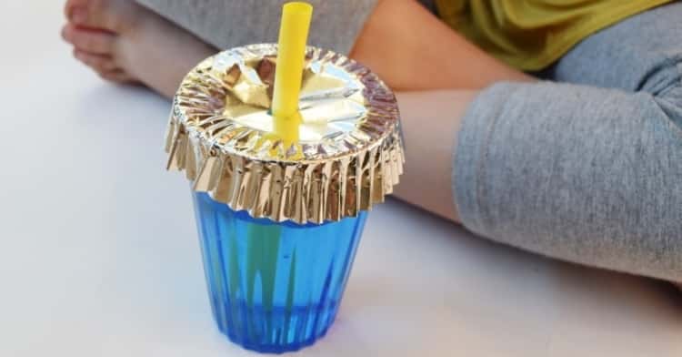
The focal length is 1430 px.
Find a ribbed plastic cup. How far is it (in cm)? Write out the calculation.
Position in the image: (274, 275)
Edge pixels: (201, 246), (339, 297)
Size in the image = sqrt((339 - 201)^2 + (297 - 246)^2) = 147 px
True size: about 5.6 cm
Depth = focal length * true size / size in the image = 1430 * 5.6 / 147 = 54.5 cm
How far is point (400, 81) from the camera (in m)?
0.653
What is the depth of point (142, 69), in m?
0.686
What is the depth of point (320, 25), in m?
0.623
